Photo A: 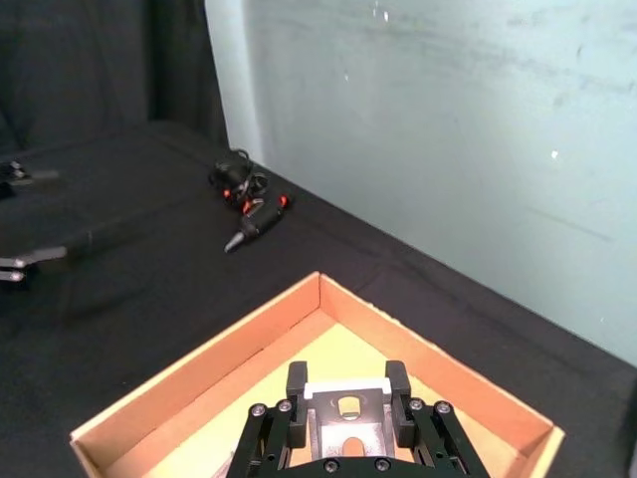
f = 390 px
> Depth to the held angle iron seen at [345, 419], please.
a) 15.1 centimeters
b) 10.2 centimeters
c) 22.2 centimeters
a) 15.1 centimeters
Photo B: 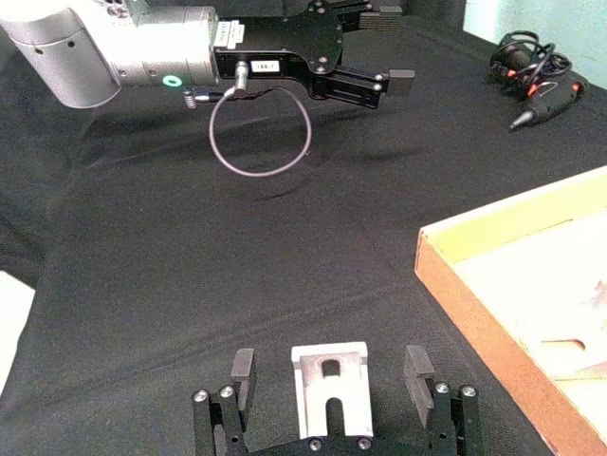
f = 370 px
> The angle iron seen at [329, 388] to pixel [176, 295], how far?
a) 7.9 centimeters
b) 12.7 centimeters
b) 12.7 centimeters
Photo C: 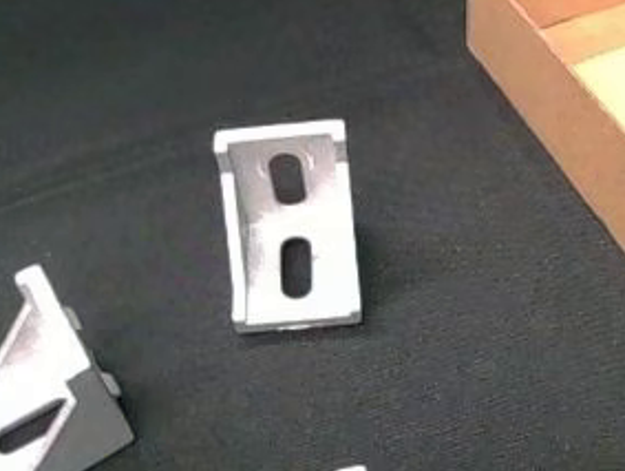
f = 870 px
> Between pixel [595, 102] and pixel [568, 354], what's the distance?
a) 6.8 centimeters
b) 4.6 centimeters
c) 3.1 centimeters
a) 6.8 centimeters
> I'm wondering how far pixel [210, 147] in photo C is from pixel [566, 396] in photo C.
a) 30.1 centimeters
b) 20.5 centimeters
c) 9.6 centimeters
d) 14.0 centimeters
d) 14.0 centimeters
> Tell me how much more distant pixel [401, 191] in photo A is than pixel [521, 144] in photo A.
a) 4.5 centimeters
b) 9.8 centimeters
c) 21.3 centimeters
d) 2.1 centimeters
c) 21.3 centimeters
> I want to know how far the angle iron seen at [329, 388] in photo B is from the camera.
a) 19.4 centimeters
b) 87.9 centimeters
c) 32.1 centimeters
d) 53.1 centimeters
a) 19.4 centimeters
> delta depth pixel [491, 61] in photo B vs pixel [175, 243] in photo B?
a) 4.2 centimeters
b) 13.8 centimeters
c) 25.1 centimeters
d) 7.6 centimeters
b) 13.8 centimeters
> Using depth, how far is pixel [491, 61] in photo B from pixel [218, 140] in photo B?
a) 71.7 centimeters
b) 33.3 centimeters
b) 33.3 centimeters
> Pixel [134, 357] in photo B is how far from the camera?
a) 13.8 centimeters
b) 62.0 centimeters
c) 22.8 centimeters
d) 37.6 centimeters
c) 22.8 centimeters
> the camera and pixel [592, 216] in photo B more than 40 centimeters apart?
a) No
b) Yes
a) No
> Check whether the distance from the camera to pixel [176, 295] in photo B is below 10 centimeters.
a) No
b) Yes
a) No
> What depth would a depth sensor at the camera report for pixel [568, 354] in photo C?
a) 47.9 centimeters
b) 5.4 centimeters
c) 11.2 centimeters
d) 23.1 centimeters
d) 23.1 centimeters
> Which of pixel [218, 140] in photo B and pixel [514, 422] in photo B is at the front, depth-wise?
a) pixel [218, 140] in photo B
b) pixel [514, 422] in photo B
b) pixel [514, 422] in photo B
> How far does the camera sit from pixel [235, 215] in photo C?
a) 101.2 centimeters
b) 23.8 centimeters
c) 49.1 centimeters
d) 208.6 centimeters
b) 23.8 centimeters
